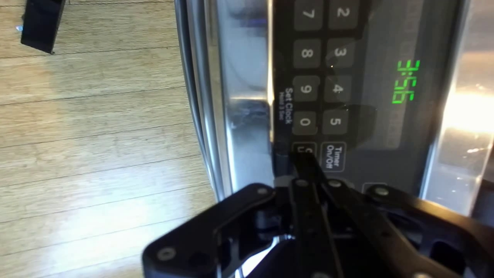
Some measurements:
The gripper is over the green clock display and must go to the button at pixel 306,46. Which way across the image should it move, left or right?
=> Left.
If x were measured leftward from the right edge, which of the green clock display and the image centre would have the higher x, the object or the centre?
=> The centre.
